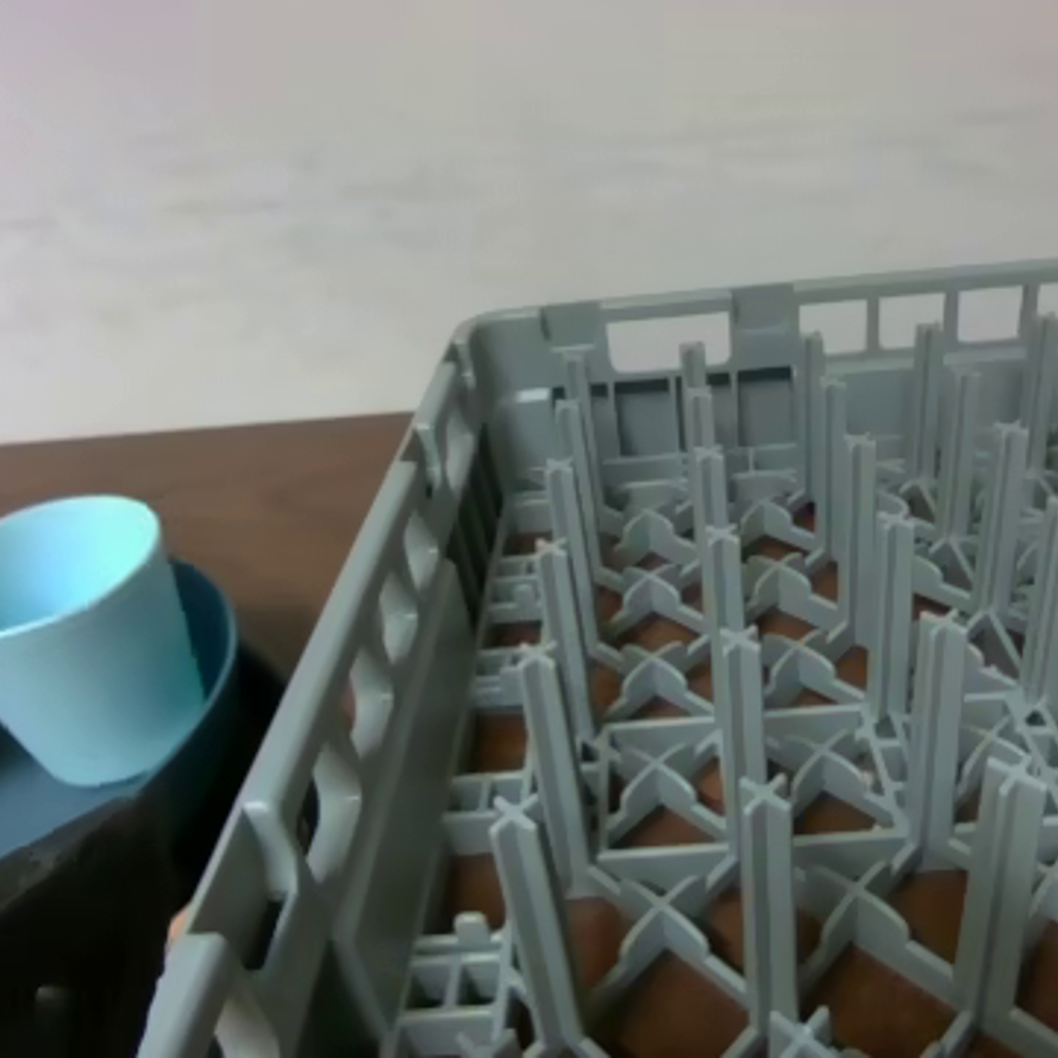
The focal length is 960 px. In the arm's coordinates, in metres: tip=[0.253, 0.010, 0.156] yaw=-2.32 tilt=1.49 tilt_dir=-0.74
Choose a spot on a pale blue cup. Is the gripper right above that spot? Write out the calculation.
Pale blue cup: at (80, 562)
Where the gripper would land: below the image
Offset right in the image ≈ -0.220 m
Offset up in the image ≈ 0.225 m
Image right, in the arm's axes = (cos(yaw), sin(yaw)) = (cos(-2.32), sin(-2.32)) = (-0.681, -0.732)
Image up, in the arm's axes = (-sin(yaw), cos(yaw)) = (0.732, -0.681)
Move = offset right × image right + offset up × image up = -0.220 × (-0.681, -0.732) + 0.225 × (0.732, -0.681) = (0.315, 0.008) m
Target = tip + move = (0.253, 0.010) + (0.315, 0.008) = (0.568, 0.018) m
Distance to move = √(0.315² + 0.008²) = 0.315 m
Lined up (within 0.02 m)? 0.315 ≥ 0.02, so no
